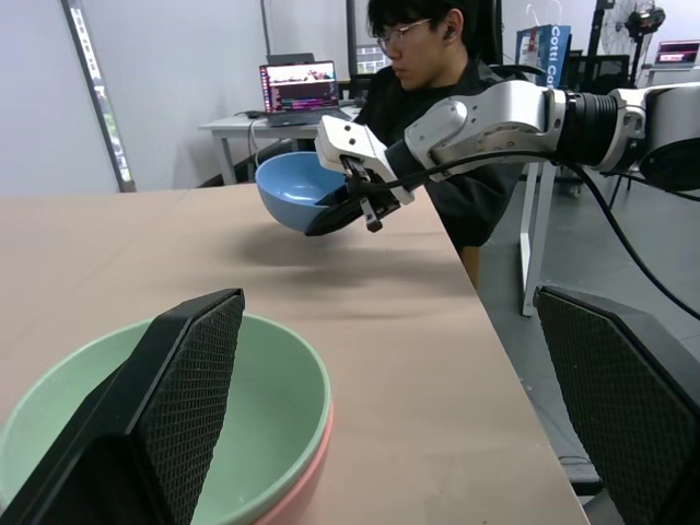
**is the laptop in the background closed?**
no, it's open with its screen on.

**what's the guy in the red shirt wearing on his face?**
glasses, but his top is black, not red

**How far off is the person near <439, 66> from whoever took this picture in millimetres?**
889 millimeters

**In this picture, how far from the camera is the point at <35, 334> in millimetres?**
379 millimeters

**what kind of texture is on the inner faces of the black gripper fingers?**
a fine grid of small bumps

